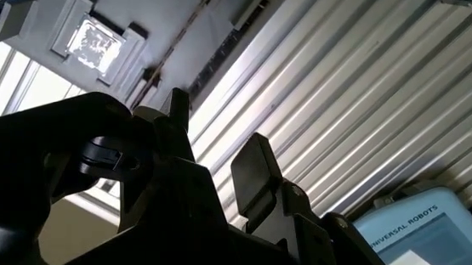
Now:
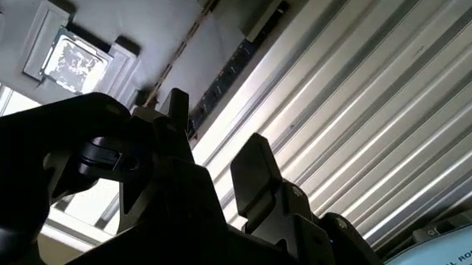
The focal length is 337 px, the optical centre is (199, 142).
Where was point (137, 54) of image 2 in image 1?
[145, 38]
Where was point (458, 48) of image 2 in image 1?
[407, 43]
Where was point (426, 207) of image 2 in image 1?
[385, 181]
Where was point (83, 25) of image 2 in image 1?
[103, 13]
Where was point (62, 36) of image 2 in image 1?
[85, 21]
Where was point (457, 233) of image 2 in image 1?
[408, 200]
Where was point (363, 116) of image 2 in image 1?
[330, 98]
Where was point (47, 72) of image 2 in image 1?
[71, 50]
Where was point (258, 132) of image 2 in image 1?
[243, 108]
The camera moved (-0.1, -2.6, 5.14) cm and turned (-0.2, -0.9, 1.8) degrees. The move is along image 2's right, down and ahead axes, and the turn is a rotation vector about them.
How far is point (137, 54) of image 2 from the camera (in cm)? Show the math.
In image 1: (145, 38)
Lens distortion: small
Without the rotation = (145, 38) rotated by (0.2, 0.9, -1.8) degrees = (147, 39)
Parallax in y = 39 - 54 = -15 px
Pixels from centre = 39 - 142 = -103 px
Depth = (focal length * move down - pixels from centre * move ahead) / parallax = (337 * (-2.6) - (-103) * 5.14) / (-15) = (-876.2 - (-529.42)) / (-15) = -346.78 / (-15) = 23.1 cm
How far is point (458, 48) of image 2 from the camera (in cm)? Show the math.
In image 1: (407, 43)
Lens distortion: small
Without the rotation = (407, 43) rotated by (0.2, 0.9, -1.8) degrees = (411, 34)
Parallax in x = 411 - 458 = -47 px
Pixels from centre = 411 - 199 = 212 px
Depth = (focal length * move right - pixels from centre * move ahead) / parallax = (337 * (-0.1) - 212 * 5.14) / (-47) = (-33.7 - 1089.68) / (-47) = -1123.38 / (-47) = 23.9 cm
